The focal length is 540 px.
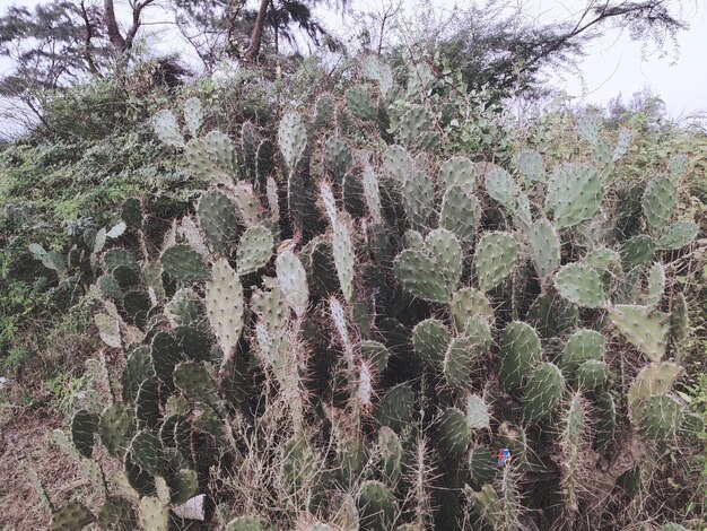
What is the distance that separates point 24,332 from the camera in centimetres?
373

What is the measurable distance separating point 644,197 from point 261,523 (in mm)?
2330

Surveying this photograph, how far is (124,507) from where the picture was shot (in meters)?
2.17

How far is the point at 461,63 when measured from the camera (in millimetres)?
6355

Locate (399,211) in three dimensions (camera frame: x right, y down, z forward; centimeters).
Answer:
(25, -30, 296)

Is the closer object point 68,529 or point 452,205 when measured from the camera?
point 68,529

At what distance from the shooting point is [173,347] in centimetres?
241

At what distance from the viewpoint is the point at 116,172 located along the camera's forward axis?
4.84m

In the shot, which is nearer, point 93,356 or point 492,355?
point 492,355

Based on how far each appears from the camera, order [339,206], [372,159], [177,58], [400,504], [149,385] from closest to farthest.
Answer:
[400,504] → [149,385] → [339,206] → [372,159] → [177,58]

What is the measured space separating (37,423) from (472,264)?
2717 millimetres

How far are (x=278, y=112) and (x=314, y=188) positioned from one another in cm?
263

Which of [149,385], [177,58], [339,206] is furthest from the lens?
[177,58]

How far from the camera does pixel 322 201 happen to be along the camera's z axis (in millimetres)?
2756

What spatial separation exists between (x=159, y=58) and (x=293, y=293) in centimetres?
549

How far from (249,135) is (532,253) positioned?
5.64 feet

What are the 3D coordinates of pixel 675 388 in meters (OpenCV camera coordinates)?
(1.53, 0.58, 2.54)

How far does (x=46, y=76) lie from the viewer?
26.2 ft

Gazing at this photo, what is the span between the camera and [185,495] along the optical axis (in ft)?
6.94

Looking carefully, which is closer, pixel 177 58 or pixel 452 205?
pixel 452 205

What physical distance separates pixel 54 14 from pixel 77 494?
858 cm

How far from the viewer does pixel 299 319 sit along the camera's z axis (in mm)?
2092

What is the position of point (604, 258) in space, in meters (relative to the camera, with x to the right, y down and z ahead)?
(1.09, -0.03, 2.33)
